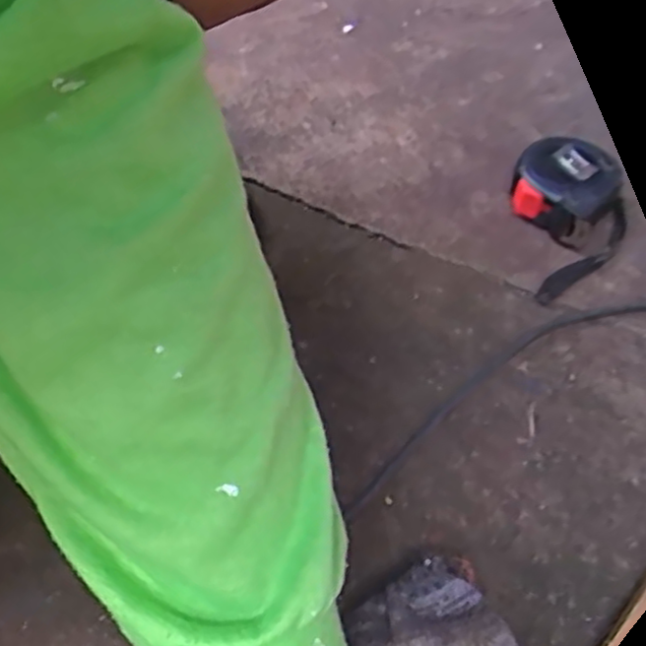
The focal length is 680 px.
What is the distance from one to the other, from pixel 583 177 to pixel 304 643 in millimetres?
409

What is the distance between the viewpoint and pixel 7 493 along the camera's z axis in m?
0.366

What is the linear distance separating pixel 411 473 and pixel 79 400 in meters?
0.237

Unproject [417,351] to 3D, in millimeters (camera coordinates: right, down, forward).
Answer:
(61, 18, 446)

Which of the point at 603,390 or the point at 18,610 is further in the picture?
the point at 603,390

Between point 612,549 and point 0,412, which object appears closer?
point 0,412

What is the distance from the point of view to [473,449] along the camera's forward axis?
1.310ft

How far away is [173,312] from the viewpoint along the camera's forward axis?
0.190 m

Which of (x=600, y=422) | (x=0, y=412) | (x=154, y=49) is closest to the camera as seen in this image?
(x=154, y=49)

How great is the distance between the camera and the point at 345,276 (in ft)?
1.554

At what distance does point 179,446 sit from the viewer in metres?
0.198

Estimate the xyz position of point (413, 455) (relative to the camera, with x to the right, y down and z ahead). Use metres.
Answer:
(0.052, 0.077, 0.396)

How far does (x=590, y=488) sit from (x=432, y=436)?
9.3 cm

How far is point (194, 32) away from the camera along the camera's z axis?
0.175 metres

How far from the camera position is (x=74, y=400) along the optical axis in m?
0.195

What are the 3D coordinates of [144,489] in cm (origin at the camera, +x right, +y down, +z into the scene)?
(-5.3, 5.0, 20.3)

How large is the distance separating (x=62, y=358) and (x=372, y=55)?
536mm

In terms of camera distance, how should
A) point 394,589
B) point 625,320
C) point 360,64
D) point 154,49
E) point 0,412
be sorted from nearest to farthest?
point 154,49, point 0,412, point 394,589, point 625,320, point 360,64

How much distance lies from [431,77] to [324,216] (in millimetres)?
225

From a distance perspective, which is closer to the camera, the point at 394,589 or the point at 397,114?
the point at 394,589

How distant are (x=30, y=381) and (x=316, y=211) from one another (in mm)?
348

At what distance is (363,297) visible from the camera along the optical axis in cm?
46.9

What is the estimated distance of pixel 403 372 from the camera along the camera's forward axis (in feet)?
1.435
